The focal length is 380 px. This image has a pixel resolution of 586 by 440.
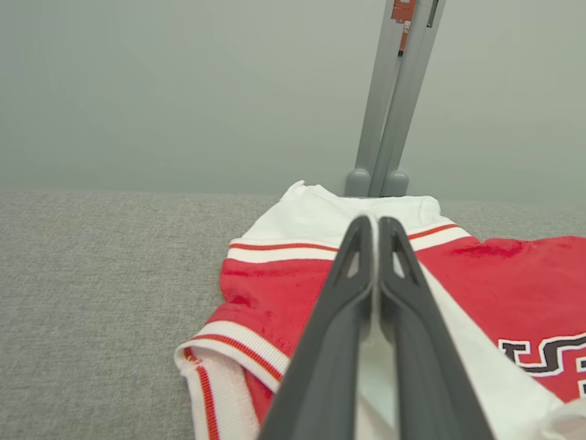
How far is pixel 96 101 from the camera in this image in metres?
0.529

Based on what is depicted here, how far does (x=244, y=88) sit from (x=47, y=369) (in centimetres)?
42.8

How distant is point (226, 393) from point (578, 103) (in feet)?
2.261

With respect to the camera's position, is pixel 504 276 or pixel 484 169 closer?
pixel 504 276

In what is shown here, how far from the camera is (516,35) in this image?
0.488m

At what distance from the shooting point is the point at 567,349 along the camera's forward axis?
18.1cm

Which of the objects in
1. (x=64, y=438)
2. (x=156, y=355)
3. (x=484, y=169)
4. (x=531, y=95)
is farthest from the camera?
(x=484, y=169)

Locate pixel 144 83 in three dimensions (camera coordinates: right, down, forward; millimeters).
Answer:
(-188, -176, 517)

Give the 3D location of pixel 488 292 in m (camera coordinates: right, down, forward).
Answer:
(0.118, 0.044, 0.213)

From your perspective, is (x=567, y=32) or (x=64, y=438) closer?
(x=64, y=438)

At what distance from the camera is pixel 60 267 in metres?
0.218

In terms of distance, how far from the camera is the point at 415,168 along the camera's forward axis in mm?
617

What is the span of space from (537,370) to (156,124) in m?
0.530

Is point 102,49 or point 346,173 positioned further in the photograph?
point 346,173

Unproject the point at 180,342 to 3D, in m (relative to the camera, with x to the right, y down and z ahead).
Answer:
(-0.050, 0.055, 0.182)

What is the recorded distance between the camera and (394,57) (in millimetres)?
505

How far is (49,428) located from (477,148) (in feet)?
2.060

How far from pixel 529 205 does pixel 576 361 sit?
202mm

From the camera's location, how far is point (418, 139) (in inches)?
22.96

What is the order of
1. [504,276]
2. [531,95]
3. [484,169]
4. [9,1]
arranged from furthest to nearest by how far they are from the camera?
[484,169], [531,95], [9,1], [504,276]

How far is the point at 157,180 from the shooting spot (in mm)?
600

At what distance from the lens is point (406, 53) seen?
1.651ft

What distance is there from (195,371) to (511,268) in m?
0.196
